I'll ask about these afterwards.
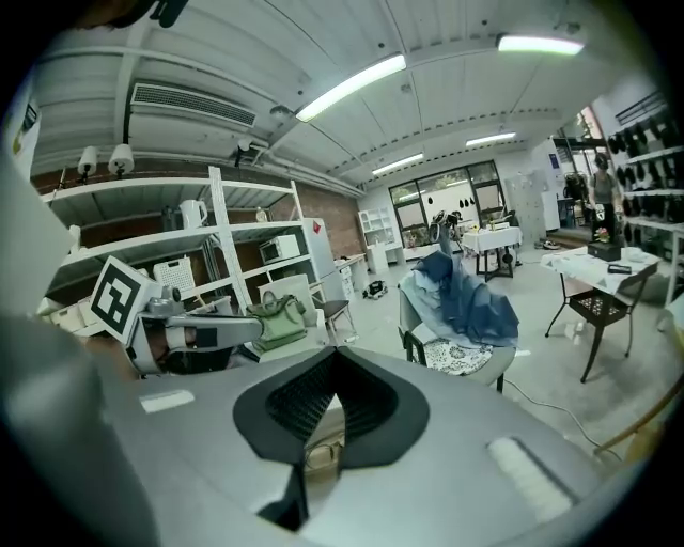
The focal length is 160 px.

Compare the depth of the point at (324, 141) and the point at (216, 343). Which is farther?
the point at (324, 141)
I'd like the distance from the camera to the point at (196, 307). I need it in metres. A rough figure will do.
0.8 m
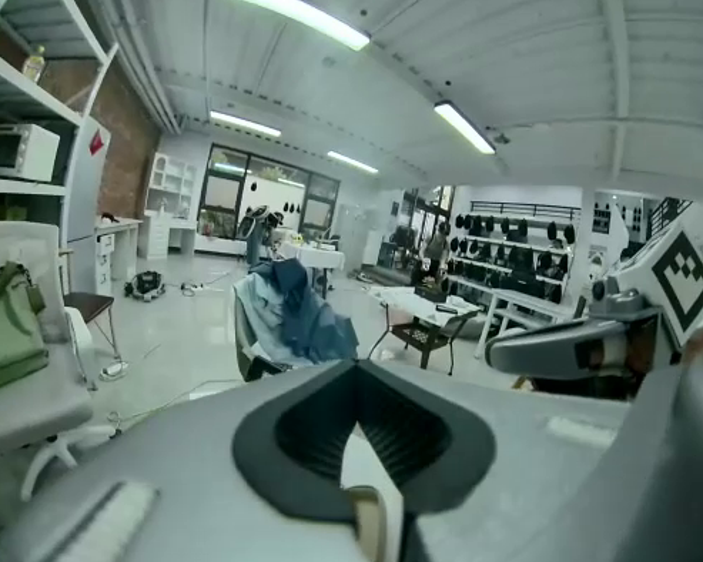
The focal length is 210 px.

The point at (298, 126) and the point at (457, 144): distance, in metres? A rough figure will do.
2.6 m
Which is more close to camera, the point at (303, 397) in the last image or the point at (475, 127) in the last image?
the point at (303, 397) in the last image
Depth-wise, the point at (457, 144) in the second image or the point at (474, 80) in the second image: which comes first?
the point at (474, 80) in the second image
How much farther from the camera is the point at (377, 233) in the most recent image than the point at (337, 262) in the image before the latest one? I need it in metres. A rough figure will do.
1.8 m
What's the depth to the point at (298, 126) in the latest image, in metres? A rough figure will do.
3.1 m
